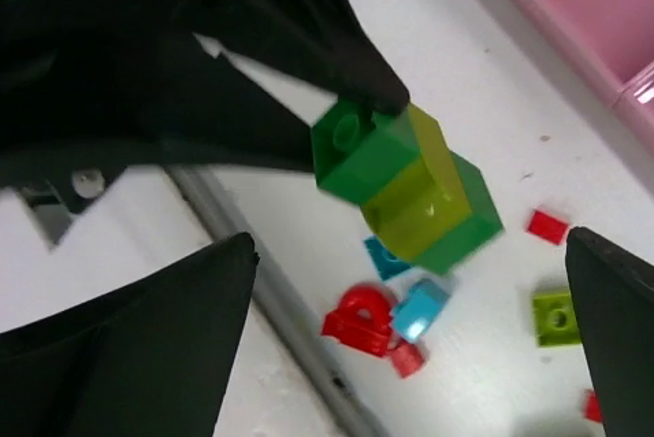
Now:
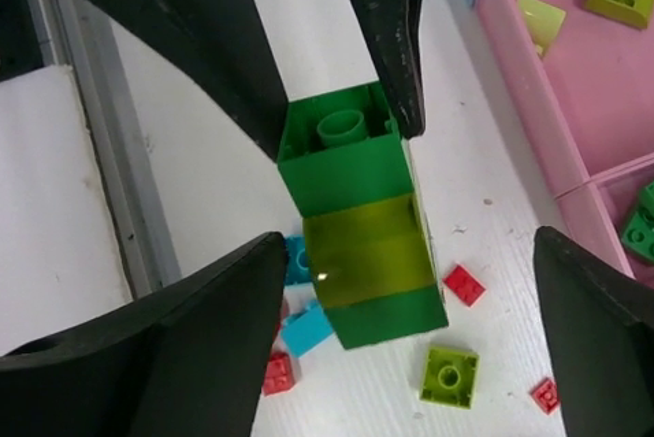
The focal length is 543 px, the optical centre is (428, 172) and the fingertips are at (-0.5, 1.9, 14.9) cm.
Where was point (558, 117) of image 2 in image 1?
[569, 39]
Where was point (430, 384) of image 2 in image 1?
[543, 330]
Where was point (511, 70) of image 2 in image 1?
[520, 0]
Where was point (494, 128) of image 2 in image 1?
[526, 62]
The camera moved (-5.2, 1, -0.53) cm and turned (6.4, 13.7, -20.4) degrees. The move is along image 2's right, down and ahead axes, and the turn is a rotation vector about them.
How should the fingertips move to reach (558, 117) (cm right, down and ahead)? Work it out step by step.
Match in image 1: (569, 39)
Lens distortion: small
Without the rotation = (569, 39) rotated by (-6.4, -13.7, 20.4) degrees = (462, 137)
Disparity in x = 462 - 558 = -96 px
Pixels from centre = 462 - 428 = 34 px
Depth = (focal length × move right - pixels from centre × move ahead) / disparity = (543 × (-5.2) - 34 × (-0.53)) / (-96) = (-2823.6 - (-18.02)) / (-96) = -2805.58 / (-96) = 29.2 cm
Right of the camera = (x - centre x) × depth / focal length = (558 - 428) × 29.2 / 543 = 7.0 cm
Down from the camera = (y - centre y) × depth / focal length = (117 - 172) × 29.2 / 543 = -3.0 cm
From the fingertips = (right, down, depth) - fingertips = (7.0, -3.0, 29.2) - (-0.5, 1.9, 14.9) = (7.5, -4.9, 14.3) cm
Is that point where the fingertips would close? no
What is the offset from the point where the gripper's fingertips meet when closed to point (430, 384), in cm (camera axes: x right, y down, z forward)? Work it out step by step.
Match in image 1: (543, 330)
Lens distortion: small
Without the rotation = (543, 330) rotated by (-6.4, -13.7, 20.4) degrees = (341, 404)
Disparity in x = 341 - 430 = -89 px
Pixels from centre = 341 - 428 = -87 px
Depth = (focal length × move right - pixels from centre × move ahead) / disparity = (543 × (-5.2) - (-87) × (-0.53)) / (-89) = (-2823.6 - 46.11) / (-89) = -2869.71 / (-89) = 32.2 cm
Right of the camera = (x - centre x) × depth / focal length = (430 - 428) × 32.2 / 543 = 0.1 cm
Down from the camera = (y - centre y) × depth / focal length = (384 - 172) × 32.2 / 543 = 12.6 cm
From the fingertips = (right, down, depth) - fingertips = (0.1, 12.6, 32.2) - (-0.5, 1.9, 14.9) = (0.6, 10.7, 17.3) cm
Is that point where the fingertips would close? no
